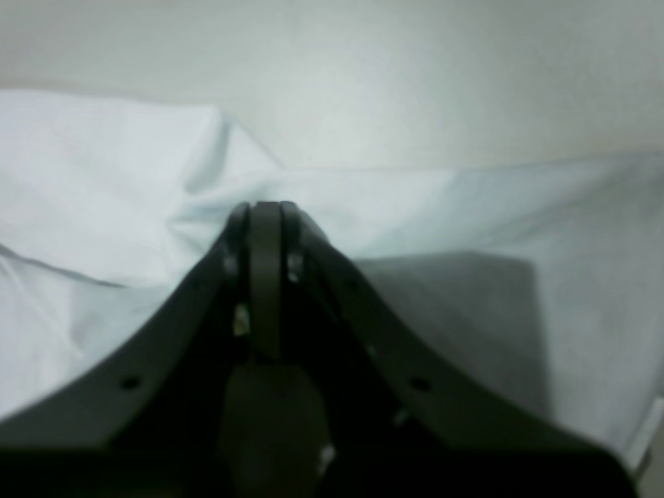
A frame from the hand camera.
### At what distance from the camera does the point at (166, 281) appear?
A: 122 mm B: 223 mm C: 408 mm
A

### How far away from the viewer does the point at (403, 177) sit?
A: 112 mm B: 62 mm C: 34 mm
A

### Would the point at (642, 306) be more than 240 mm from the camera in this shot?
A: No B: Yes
A

